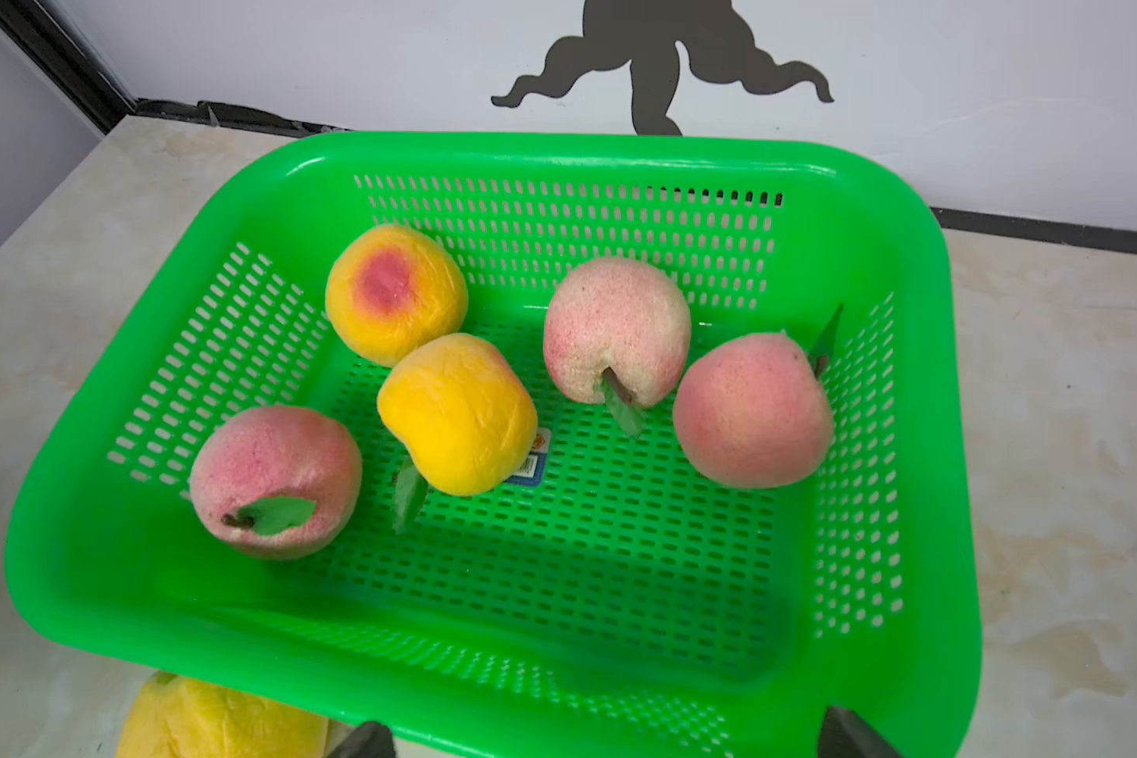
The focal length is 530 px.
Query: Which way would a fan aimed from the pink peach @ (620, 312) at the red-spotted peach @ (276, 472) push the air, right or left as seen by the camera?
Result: Left.
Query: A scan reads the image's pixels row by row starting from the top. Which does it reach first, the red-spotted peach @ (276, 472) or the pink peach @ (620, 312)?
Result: The pink peach.
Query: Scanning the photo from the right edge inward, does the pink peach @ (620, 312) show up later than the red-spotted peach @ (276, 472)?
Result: No.
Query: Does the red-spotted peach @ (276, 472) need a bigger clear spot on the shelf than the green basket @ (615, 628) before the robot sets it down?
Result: No.
